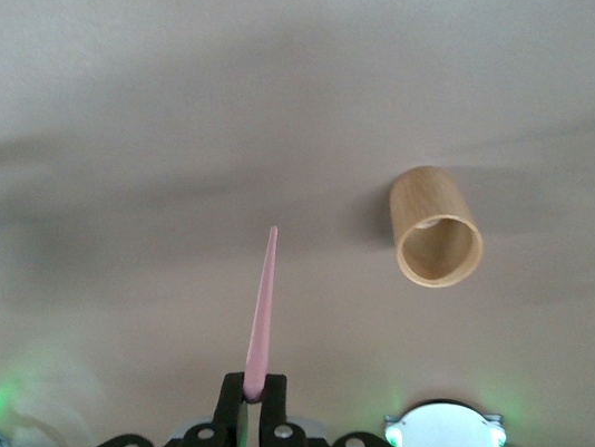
> what depth is the point at 101,282 at
around 0.658 metres
> Work out how far the point at 7,380 is from the camera's viewpoint.
around 0.823 metres
> What depth does the camera see the point at 197,370 at?
around 0.731 metres
> camera to the point at 183,123 distance pls
around 0.516 metres
> The point at 305,307 and the point at 69,419: which of them is farther from the lens?
the point at 69,419
